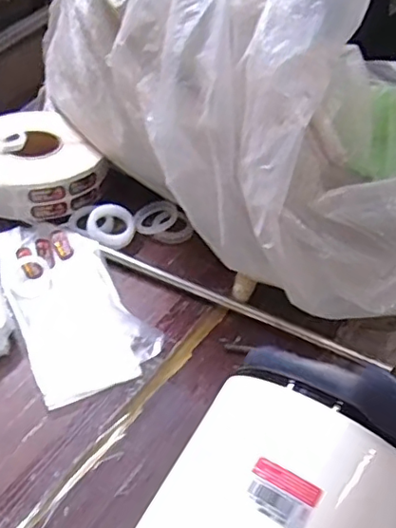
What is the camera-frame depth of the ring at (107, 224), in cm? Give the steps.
Edges: (86, 227), (135, 227)
Physical size parallel to the image plane ≈ 6.3 cm
Size in the image = 135 - 86 = 49 px
Focal length ≈ 560 px
Distance from the camera = focal length · physical size / size in the image = 560 · 6.3 / 49 = 72.0 cm
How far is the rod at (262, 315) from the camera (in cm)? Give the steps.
Edges: (99, 250), (391, 371)
Physical size parallel to the image plane ≈ 35.8 cm
Size in the image = √((391 - 99)² + (371 - 250)²) = 316 px
Distance from the camera = focal length · physical size / size in the image = 560 · 35.8 / 316 = 63.4 cm
